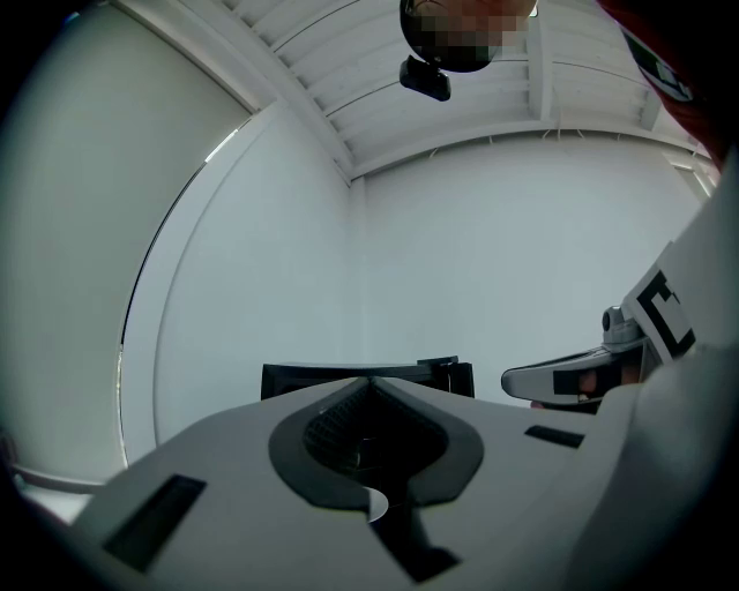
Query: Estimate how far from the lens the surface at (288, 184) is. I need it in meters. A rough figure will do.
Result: 0.89m
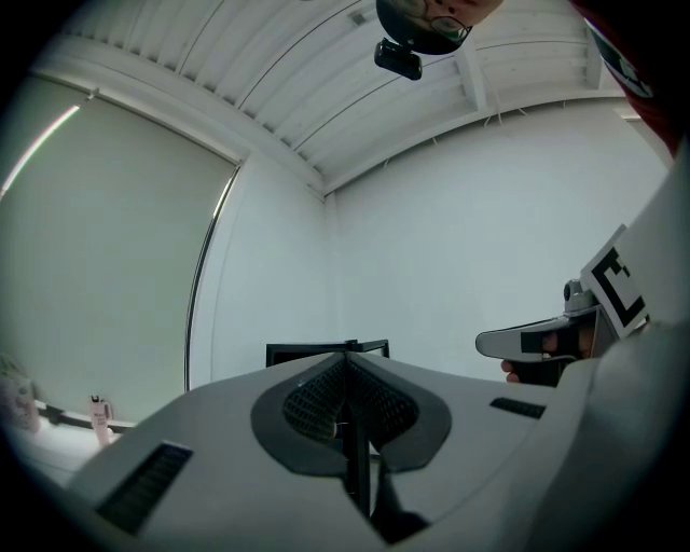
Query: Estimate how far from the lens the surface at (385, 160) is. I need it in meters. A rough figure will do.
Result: 1.71m
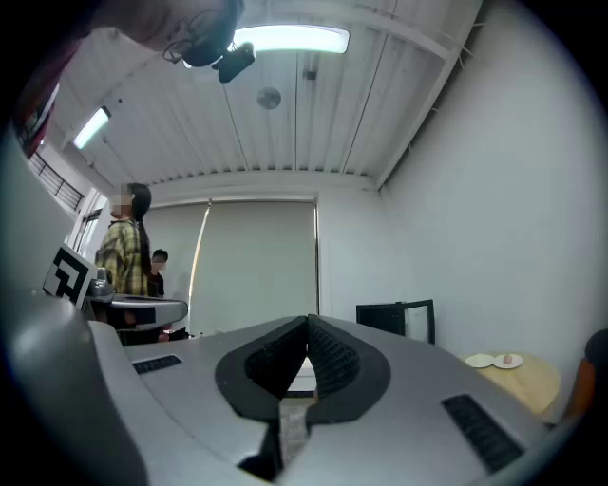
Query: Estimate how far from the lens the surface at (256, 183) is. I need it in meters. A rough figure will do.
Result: 2.11m
